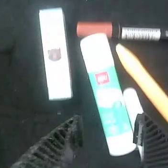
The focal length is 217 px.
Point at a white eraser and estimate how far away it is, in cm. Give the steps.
Pixel: (55, 54)
Opposite edges: (50, 8), (60, 99)
Apparent size = sqrt((60 - 50)**2 + (99 - 8)**2) = 92 px
Actual size ~ 6.3 cm
Distance = focal length * actual size / apparent size = 217 * 6.3 / 92 = 14.9 cm
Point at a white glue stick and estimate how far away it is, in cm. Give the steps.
Pixel: (105, 106)
Opposite edges: (92, 35), (124, 154)
Apparent size = sqrt((124 - 92)**2 + (154 - 35)**2) = 123 px
Actual size ~ 8.7 cm
Distance = focal length * actual size / apparent size = 217 * 8.7 / 123 = 15.3 cm
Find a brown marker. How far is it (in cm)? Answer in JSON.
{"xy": [165, 31], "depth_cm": 16.6}
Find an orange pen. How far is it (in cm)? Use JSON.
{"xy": [165, 111], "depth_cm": 15.9}
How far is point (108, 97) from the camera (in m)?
0.151
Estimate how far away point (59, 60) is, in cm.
15.2
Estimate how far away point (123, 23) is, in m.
0.165
